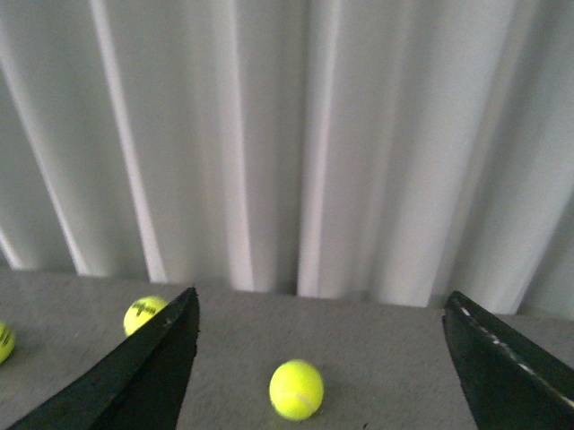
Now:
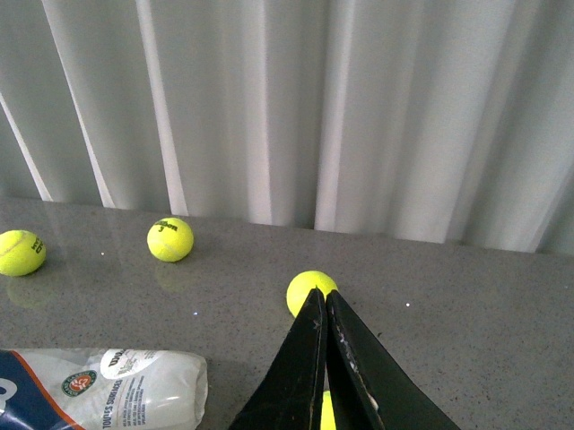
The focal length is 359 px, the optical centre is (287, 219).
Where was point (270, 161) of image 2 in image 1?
[250, 234]
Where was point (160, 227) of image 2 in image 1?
[137, 310]
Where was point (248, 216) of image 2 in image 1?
[229, 281]
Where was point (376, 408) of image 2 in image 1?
on the gripper
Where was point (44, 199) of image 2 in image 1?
[14, 266]
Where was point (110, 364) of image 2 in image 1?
out of view
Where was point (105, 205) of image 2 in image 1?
[79, 272]
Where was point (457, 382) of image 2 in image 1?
out of view
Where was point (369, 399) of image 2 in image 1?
on the gripper
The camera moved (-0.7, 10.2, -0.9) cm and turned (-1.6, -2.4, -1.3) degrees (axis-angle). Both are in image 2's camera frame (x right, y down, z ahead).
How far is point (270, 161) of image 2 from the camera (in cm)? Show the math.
Match in image 1: (250, 234)
Lens distortion: small
Corrected for the turn = (250, 234) rotated by (1.6, 2.4, 1.3) degrees = (265, 223)
Shift in y = 223 - 161 = 62 px
Pixels from centre = 223 - 219 = 4 px
Depth = (focal length * move down - pixels from centre * move ahead) / shift = (359 * 10.2 - 4 * (-0.9)) / 62 = (3661.8 - (-3.6)) / 62 = 3665.4 / 62 = 59.1 cm
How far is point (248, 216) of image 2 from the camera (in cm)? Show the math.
Match in image 1: (229, 281)
Lens distortion: small
Corrected for the turn = (229, 281) rotated by (1.6, 2.4, 1.3) degrees = (243, 269)
Shift in y = 269 - 216 = 53 px
Pixels from centre = 269 - 219 = 50 px
Depth = (focal length * move down - pixels from centre * move ahead) / shift = (359 * 10.2 - 50 * (-0.9)) / 53 = (3661.8 - (-45)) / 53 = 3706.8 / 53 = 69.9 cm
